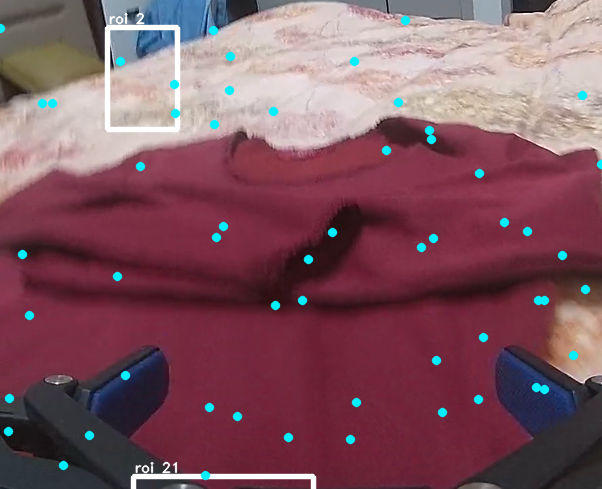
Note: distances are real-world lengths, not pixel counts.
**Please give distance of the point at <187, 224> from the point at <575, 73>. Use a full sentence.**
The straight-line distance between the point at <187, 224> and the point at <575, 73> is 55.0 centimeters.

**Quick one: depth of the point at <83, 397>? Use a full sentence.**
The point at <83, 397> appears at a camera distance of 9.5 centimeters.

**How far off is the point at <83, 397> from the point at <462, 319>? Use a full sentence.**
As the crow flies, the point at <462, 319> to the point at <83, 397> is 17.5 centimeters.

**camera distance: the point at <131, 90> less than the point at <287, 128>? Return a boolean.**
False

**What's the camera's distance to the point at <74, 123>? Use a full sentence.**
The camera is separated from the point at <74, 123> by 80.6 centimeters.

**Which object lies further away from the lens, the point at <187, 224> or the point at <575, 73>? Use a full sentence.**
Given the point at <187, 224> and the point at <575, 73>, the farther one from the lens is the point at <575, 73>.

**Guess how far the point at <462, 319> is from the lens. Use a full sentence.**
The point at <462, 319> lies at roughly 22.4 centimeters from the camera.

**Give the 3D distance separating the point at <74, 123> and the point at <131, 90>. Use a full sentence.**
The vector from the point at <74, 123> to the point at <131, 90> has a length of 23.6 centimeters.

